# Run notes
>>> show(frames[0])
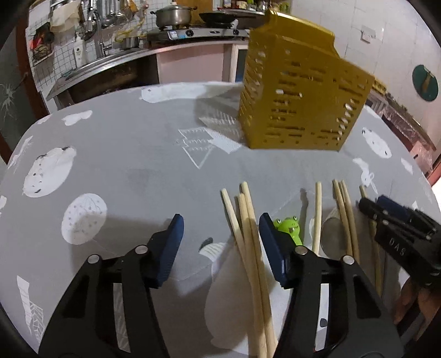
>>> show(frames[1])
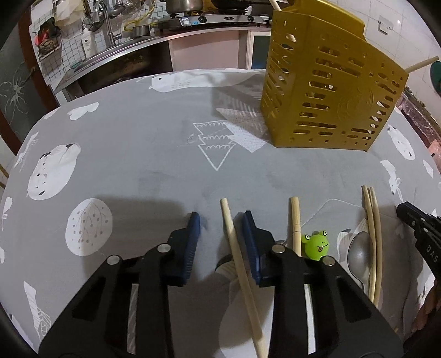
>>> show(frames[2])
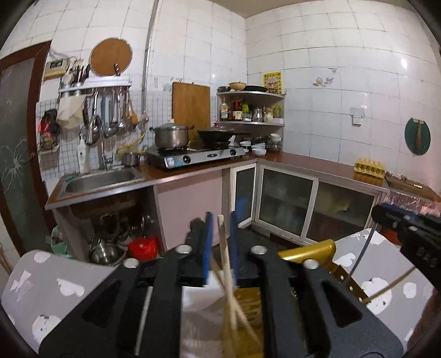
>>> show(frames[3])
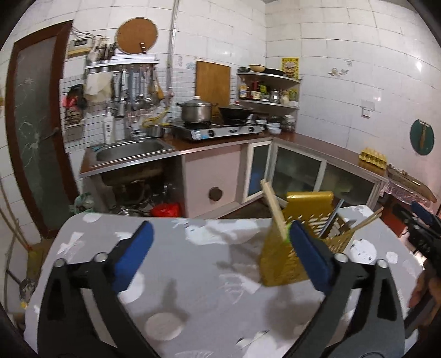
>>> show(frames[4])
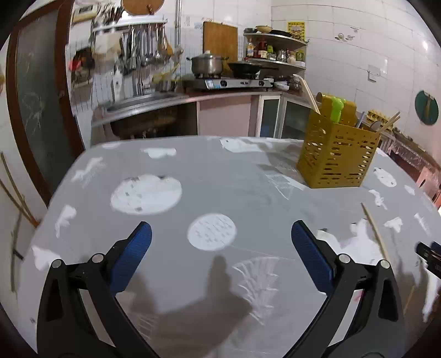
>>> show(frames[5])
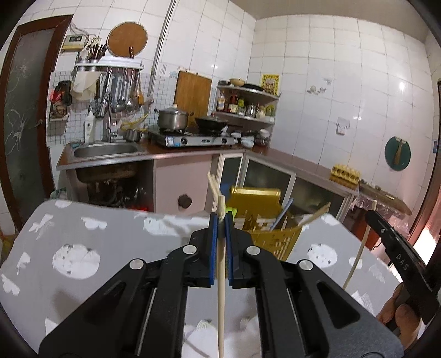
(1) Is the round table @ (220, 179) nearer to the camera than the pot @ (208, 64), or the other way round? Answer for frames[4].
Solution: Looks like the round table.
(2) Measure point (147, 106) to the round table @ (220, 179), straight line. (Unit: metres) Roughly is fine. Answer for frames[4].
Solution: Best guess: 0.70 metres.
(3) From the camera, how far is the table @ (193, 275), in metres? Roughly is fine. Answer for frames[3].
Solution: I'd say 0.28 metres.
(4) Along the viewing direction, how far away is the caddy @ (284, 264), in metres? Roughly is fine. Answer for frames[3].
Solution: Its depth is about 0.23 metres.
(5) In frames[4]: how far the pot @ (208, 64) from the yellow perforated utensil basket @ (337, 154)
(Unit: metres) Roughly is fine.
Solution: The distance is about 1.14 metres.
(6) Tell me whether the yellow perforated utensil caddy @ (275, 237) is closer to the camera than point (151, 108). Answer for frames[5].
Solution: Yes
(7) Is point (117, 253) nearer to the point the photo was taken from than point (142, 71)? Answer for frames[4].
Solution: Yes
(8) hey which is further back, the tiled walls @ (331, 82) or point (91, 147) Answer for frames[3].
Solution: That's the tiled walls @ (331, 82).
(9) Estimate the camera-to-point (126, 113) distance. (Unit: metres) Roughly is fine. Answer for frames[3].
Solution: That's 1.10 metres.
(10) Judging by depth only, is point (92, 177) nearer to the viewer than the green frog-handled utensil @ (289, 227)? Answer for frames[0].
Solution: No
